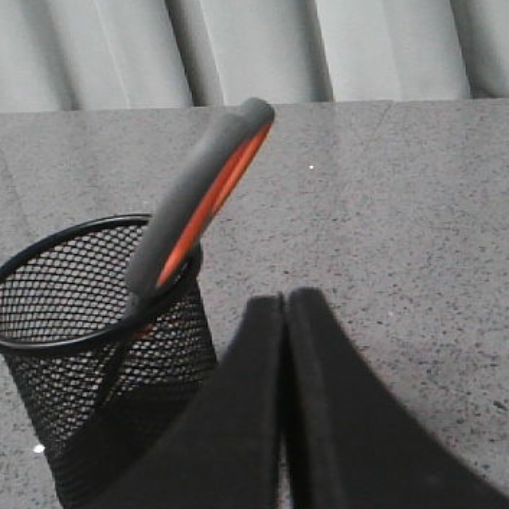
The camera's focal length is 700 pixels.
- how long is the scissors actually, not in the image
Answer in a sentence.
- It comes to about 7.1 cm.
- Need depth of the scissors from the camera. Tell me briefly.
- About 19.9 cm.
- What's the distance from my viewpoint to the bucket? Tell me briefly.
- About 24.0 cm from the camera.
